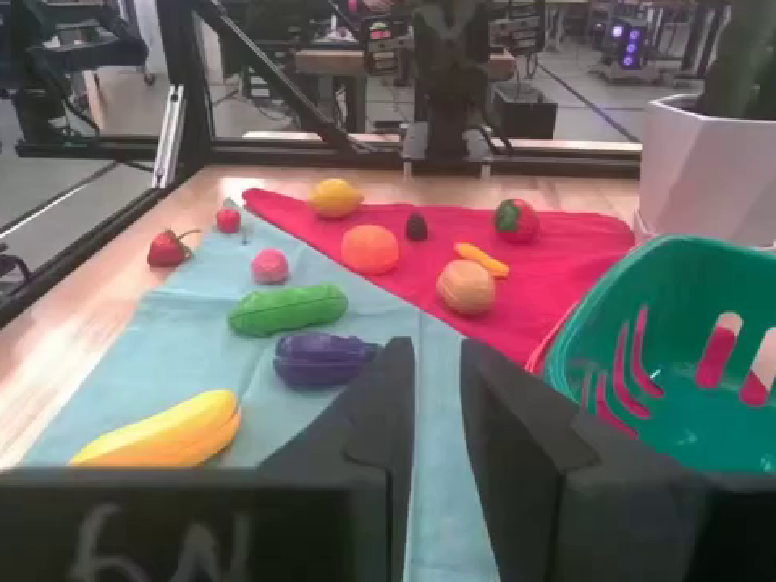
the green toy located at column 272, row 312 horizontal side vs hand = left
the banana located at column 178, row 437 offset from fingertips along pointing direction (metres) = 0.13
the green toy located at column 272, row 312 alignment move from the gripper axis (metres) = 0.09 left, 0.10 down
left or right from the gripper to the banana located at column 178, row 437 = left
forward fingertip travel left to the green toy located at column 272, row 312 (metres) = 0.26
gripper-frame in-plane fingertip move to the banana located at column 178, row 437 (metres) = 0.12 left, 0.11 down
